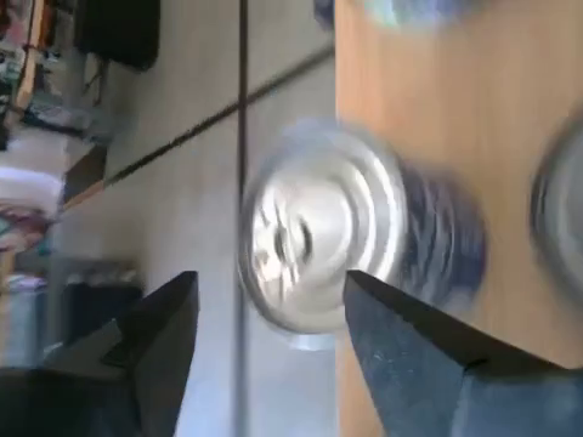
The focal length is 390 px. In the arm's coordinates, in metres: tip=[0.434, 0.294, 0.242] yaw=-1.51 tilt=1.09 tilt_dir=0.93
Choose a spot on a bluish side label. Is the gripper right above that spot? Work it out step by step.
Bluish side label: at (448, 239)
Going straight down, the gripper lands at: (460, 301)
Error right in the image ~ 0.011 m (as if seen from straight overhead; perspective puts the point's pixel left of the landing spot)
Error up in the image ~ 0.021 m
Image right, in the arm's axes = (cos(yaw), sin(yaw)) = (cos(-1.51), sin(-1.51)) = (0.061, -0.998)
Image up, in the arm's axes = (-sin(yaw), cos(yaw)) = (0.998, 0.061)
Move = error right * image right + error up * image up = 0.011 * (0.061, -0.998) + 0.021 * (0.998, 0.061) = (0.022, -0.010) m
New position = tip + move = (0.434, 0.294) + (0.022, -0.010) = (0.456, 0.284) m
Length of the move = sqrt(0.022**2 + (-0.010)**2) = 0.024 m
Lined up (within 0.02 m)? 0.024 >= 0.02, so no
